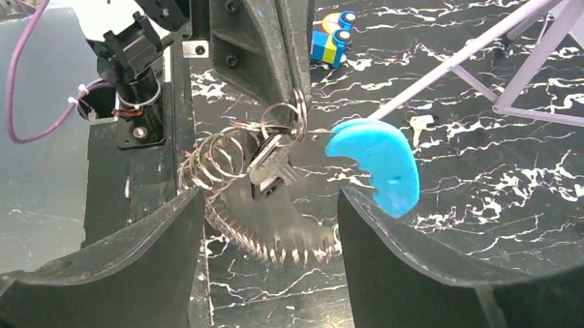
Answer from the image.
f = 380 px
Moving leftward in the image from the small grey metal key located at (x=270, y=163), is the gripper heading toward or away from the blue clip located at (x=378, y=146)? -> Away from.
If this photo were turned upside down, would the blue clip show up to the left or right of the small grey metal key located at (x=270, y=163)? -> Left.
